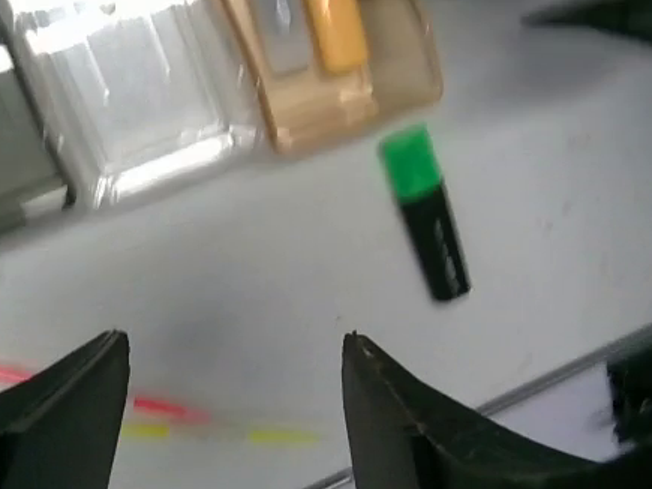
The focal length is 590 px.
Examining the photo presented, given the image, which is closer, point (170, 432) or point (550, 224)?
point (170, 432)

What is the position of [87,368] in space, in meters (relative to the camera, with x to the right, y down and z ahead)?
(-0.046, 0.024, 0.109)

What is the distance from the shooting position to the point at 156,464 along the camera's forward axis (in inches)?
13.15

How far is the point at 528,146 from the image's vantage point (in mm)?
365

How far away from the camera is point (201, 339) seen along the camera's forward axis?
0.326m

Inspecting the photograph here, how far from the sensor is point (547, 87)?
360mm

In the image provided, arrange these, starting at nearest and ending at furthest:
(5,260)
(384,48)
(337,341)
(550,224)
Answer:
1. (5,260)
2. (384,48)
3. (337,341)
4. (550,224)

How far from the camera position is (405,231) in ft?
1.154

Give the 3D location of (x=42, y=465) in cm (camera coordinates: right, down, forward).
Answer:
(-4.4, 3.4, 8.5)

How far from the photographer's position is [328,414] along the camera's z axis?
0.363 metres

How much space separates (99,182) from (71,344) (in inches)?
3.53

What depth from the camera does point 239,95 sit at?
0.304 metres

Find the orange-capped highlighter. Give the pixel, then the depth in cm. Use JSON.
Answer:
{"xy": [328, 5], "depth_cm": 29.2}

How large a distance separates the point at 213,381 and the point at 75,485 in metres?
0.238

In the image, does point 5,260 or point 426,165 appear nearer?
point 5,260

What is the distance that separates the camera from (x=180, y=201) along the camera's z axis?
1.005 ft

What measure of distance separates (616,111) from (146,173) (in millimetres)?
280

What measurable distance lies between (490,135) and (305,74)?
0.384 feet

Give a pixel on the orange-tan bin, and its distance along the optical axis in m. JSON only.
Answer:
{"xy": [340, 111], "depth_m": 0.323}
